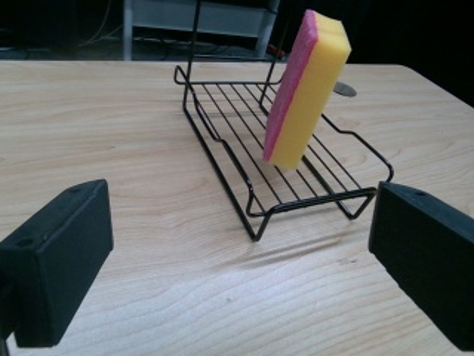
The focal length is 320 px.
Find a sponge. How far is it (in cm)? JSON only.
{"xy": [320, 52], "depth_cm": 21.2}
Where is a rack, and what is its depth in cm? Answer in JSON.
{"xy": [227, 107], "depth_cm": 40.1}
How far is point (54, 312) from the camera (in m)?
0.07
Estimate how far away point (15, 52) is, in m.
1.62
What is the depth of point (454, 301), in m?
0.07
